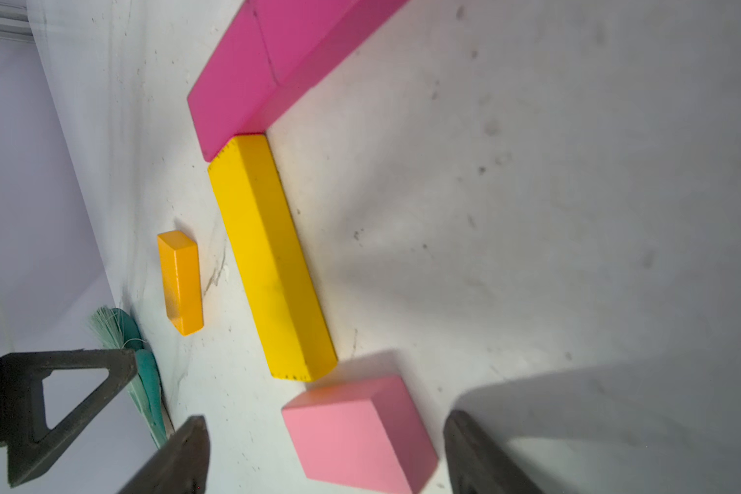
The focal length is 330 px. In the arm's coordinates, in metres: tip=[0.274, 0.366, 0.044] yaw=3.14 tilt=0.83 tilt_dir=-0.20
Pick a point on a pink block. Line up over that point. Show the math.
Pink block: at (359, 437)
Where the gripper would land: (362, 403)
Error right in the picture ≈ -0.001 m
Error up in the picture ≈ -0.014 m
Picture right, in the arm's axes = (cos(yaw), sin(yaw)) = (cos(3.14), sin(3.14)) = (-1.000, 0.002)
Picture up, in the arm's axes = (-sin(yaw), cos(yaw)) = (-0.002, -1.000)
Move = error right × picture right + error up × picture up = -0.001 × (-1.000, 0.002) + (-0.014) × (-0.002, -1.000) = (0.001, 0.014) m
New position = tip + move = (0.274, 0.366) + (0.001, 0.014) = (0.275, 0.380) m
Distance to move = √(0.001² + 0.014²) = 0.014 m
Lined up before the move (within 0.02 m)? 0.014 < 0.02, so yes
